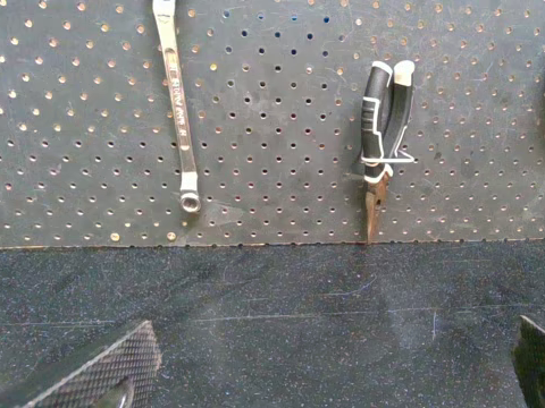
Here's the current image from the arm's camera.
Estimate the distance between the fingertips and the pliers located at (x=387, y=100). (Unit: mm) Digits only.
=> 252
Seen from my wrist camera, is the silver wrench above or below my line, and how far (mm)?
=> up 60
Left or right of the gripper: the silver wrench?
=> left
Determine the axial distance between the fingertips and the silver wrench. (Unit: mm) Digits only.
=> 215
